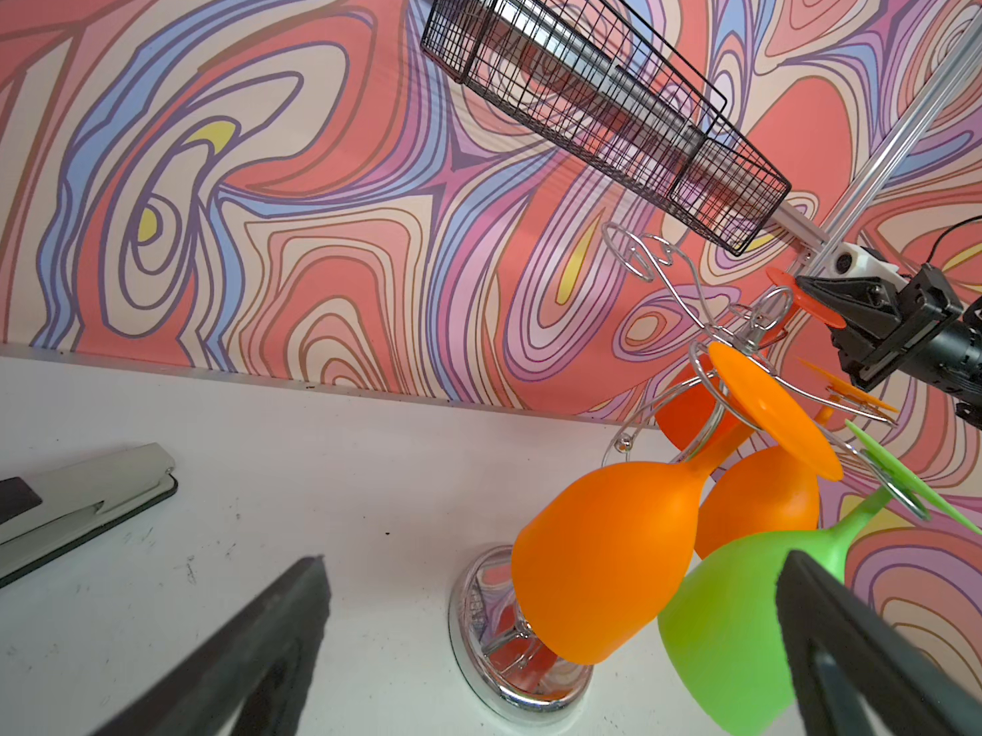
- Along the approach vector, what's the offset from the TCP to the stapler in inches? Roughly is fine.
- Approx. 6in.
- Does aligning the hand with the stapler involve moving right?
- No.
